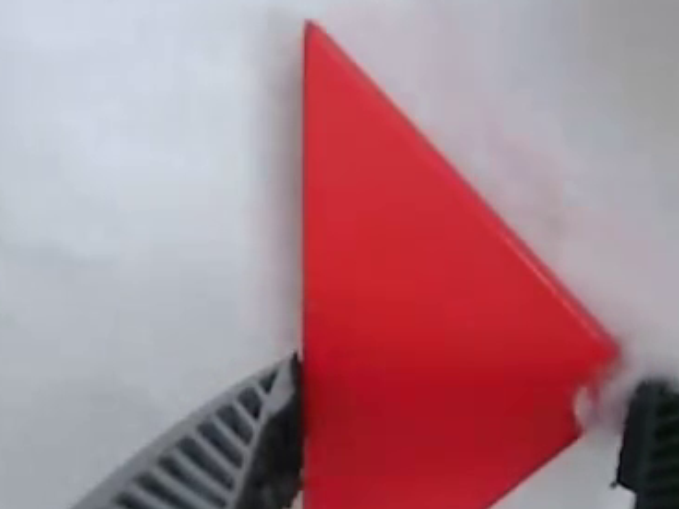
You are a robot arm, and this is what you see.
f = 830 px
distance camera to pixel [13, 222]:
12.6cm
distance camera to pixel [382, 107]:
11.0cm
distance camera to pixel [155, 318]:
12.8cm
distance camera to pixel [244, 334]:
12.7cm
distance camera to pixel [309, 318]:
11.9cm
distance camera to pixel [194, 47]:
11.5cm
